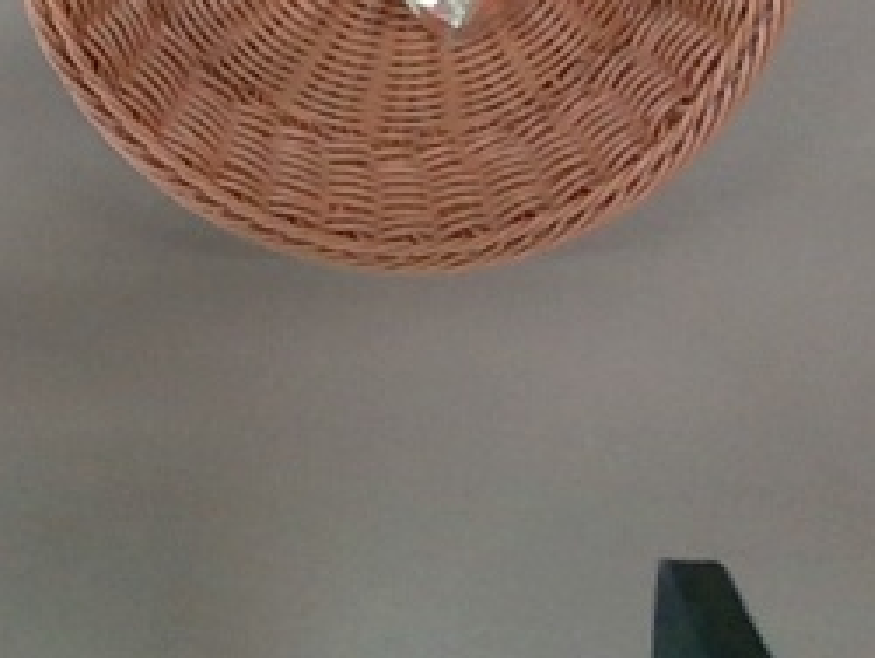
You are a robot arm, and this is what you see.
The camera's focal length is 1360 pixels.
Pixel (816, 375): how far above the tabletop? 0.000m
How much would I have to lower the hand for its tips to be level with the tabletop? 0.408m
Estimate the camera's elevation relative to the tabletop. 0.548m
